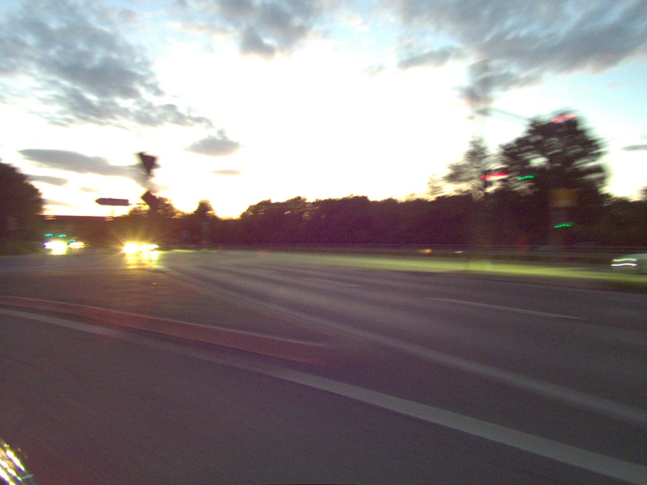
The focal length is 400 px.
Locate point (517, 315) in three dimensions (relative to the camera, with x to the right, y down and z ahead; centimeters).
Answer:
(341, 124, 720)

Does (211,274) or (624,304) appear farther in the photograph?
(211,274)

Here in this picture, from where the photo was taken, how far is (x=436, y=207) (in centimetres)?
4112

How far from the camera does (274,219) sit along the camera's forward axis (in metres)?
71.8

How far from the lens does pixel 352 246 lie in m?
52.8

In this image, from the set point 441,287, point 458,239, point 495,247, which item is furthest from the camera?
point 458,239

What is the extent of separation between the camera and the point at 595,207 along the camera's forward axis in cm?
3395

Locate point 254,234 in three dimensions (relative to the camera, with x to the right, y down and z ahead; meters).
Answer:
(-12.81, -1.40, 74.92)

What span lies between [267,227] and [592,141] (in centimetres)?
5230

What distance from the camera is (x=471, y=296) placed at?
959cm

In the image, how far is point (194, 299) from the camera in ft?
28.0

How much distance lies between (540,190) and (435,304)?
2965 cm

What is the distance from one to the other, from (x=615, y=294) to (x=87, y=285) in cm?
1357

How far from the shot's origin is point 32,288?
35.2ft

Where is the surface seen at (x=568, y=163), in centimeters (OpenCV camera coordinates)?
(1739, -547, 2919)

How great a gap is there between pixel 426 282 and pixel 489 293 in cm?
285

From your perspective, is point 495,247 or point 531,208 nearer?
point 531,208

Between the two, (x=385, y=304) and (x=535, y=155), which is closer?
(x=385, y=304)

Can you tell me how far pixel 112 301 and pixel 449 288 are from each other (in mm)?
8232

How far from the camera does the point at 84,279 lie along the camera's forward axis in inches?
533

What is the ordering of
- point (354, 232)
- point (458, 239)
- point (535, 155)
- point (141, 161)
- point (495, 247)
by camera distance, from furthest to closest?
1. point (354, 232)
2. point (458, 239)
3. point (495, 247)
4. point (535, 155)
5. point (141, 161)

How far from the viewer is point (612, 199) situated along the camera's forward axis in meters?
30.5

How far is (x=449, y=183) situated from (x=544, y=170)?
1162cm
